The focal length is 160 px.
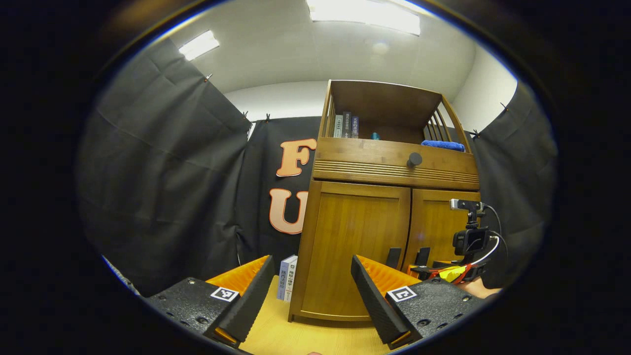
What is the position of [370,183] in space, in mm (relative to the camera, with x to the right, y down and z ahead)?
(153, 12, 415)

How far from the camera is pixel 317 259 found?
36.9 cm

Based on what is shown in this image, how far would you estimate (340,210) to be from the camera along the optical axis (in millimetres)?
397

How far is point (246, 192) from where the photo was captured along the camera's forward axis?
1.043m

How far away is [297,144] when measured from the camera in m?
1.087

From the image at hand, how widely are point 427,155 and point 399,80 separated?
214.7 cm

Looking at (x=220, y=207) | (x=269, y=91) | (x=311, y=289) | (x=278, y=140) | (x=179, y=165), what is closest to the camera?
(x=311, y=289)

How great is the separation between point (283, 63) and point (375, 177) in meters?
2.367

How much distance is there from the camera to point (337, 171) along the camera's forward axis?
43.8cm

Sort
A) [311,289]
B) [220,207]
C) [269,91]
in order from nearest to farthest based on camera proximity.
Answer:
[311,289] → [220,207] → [269,91]

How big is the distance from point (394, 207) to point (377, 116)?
69.2 centimetres

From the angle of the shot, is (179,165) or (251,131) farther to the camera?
(251,131)

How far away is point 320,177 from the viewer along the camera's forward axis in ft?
1.449

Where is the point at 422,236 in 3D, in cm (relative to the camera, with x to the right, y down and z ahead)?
(28.0, 16.9, 31.5)

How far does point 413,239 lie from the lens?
324mm

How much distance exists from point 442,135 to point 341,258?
2.479 feet

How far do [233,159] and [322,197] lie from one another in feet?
2.944

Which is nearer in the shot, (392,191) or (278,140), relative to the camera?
(392,191)

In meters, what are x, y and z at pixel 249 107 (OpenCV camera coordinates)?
(-0.991, -1.243, 2.030)

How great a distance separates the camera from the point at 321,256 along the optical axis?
0.370 meters

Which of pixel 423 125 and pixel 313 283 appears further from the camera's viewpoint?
pixel 423 125

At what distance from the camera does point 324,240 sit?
38.1cm

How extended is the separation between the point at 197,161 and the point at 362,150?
35.23 inches
